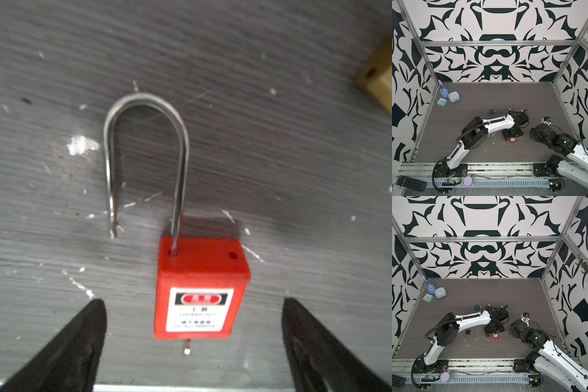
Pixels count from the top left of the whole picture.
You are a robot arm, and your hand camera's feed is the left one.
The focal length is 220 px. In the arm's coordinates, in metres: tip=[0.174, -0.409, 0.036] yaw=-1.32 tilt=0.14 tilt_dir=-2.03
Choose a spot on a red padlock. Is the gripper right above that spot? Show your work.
Red padlock: pixel (200, 288)
Spot straight below the gripper: (188, 307)
Offset right in the picture ~ 0.005 m
Offset up in the picture ~ 0.011 m
Picture right, in the arm's axes = (cos(yaw), sin(yaw)) = (cos(-1.32), sin(-1.32)) = (0.248, -0.969)
Picture up, in the arm's axes = (-sin(yaw), cos(yaw)) = (0.969, 0.248)
Move = offset right * picture right + offset up * picture up = 0.005 * (0.248, -0.969) + 0.011 * (0.969, 0.248) = (0.012, -0.002) m
New position = tip + move = (0.174, -0.409) + (0.012, -0.002) = (0.186, -0.411) m
Distance to move = sqrt(0.012**2 + (-0.002)**2) = 0.012 m
Lined up (within 0.02 m)? 0.012 < 0.02, so yes
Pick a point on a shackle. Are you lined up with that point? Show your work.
Shackle: pixel (145, 100)
Spot straight below the gripper: (188, 307)
Offset right in the picture ~ -0.012 m
Offset up in the picture ~ 0.077 m
Picture right, in the arm's axes = (cos(yaw), sin(yaw)) = (cos(-1.32), sin(-1.32)) = (0.248, -0.969)
Picture up, in the arm's axes = (-sin(yaw), cos(yaw)) = (0.969, 0.248)
Move = offset right * picture right + offset up * picture up = -0.012 * (0.248, -0.969) + 0.077 * (0.969, 0.248) = (0.072, 0.031) m
New position = tip + move = (0.174, -0.409) + (0.072, 0.031) = (0.246, -0.378) m
Distance to move = sqrt(0.072**2 + 0.031**2) = 0.078 m
Lined up (within 0.02 m)? 0.078 >= 0.02, so no
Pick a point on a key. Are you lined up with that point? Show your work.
Key: pixel (186, 348)
Spot straight below the gripper: (188, 307)
Offset right in the picture ~ 0.000 m
Offset up in the picture ~ -0.072 m
Picture right, in the arm's axes = (cos(yaw), sin(yaw)) = (cos(-1.32), sin(-1.32)) = (0.248, -0.969)
Picture up, in the arm's axes = (-sin(yaw), cos(yaw)) = (0.969, 0.248)
Move = offset right * picture right + offset up * picture up = 0.000 * (0.248, -0.969) + (-0.072) * (0.969, 0.248) = (-0.070, -0.018) m
New position = tip + move = (0.174, -0.409) + (-0.070, -0.018) = (0.104, -0.427) m
Distance to move = sqrt((-0.070)**2 + (-0.018)**2) = 0.072 m
Lined up (within 0.02 m)? 0.072 >= 0.02, so no
